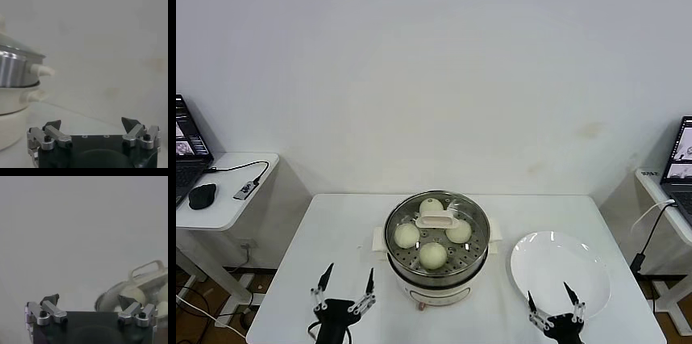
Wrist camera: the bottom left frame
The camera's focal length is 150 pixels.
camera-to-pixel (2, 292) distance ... 665 mm
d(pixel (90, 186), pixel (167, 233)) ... 420 mm
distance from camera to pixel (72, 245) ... 687 mm
